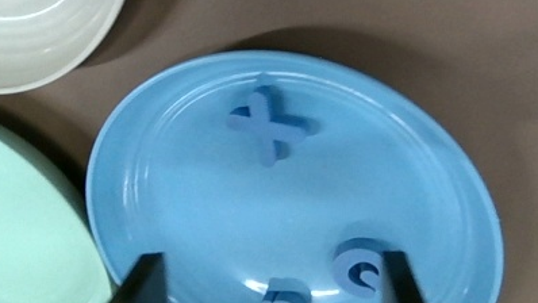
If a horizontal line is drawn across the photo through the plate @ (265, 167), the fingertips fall below it.
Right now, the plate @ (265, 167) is 8.6 cm from the gripper tips.
